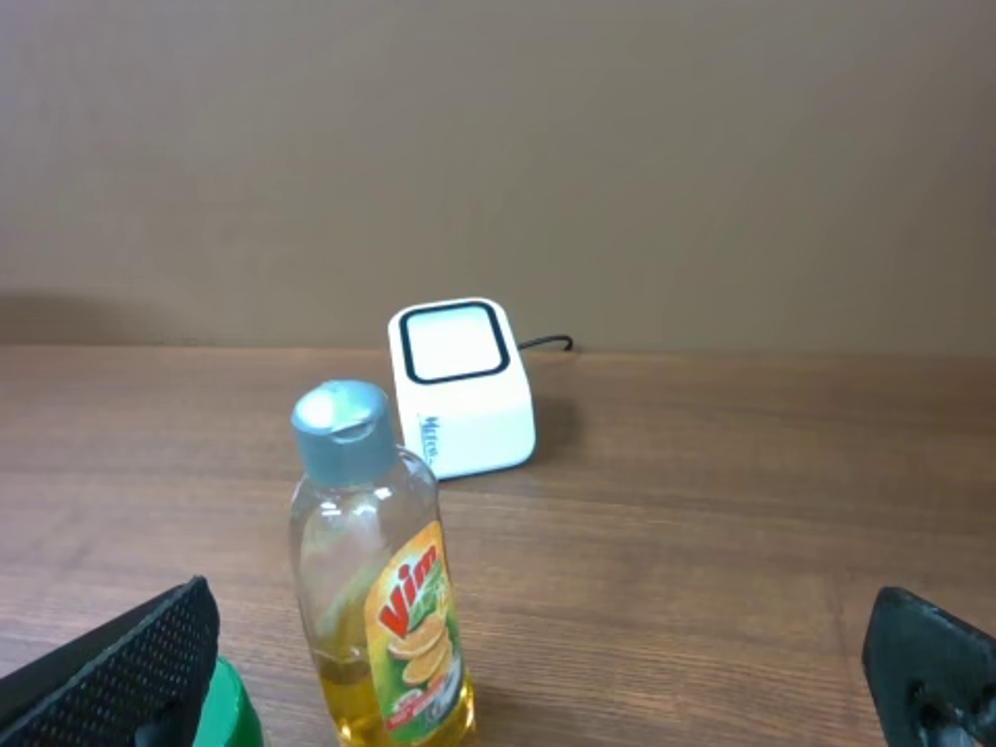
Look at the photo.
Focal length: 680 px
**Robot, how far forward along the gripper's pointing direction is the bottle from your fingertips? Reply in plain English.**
11.5 cm more.

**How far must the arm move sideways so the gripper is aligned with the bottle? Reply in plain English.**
Estimate: 6.0 cm to the left.

